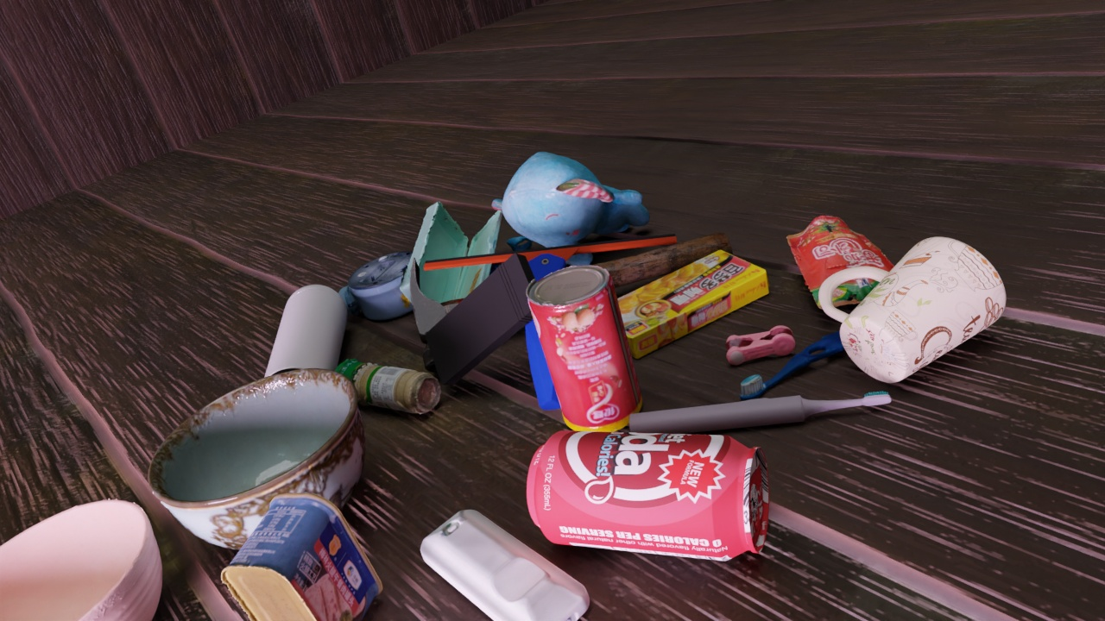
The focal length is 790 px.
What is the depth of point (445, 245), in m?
0.864
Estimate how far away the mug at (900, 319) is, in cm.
61.1
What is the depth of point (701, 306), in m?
0.740
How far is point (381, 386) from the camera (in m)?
0.721
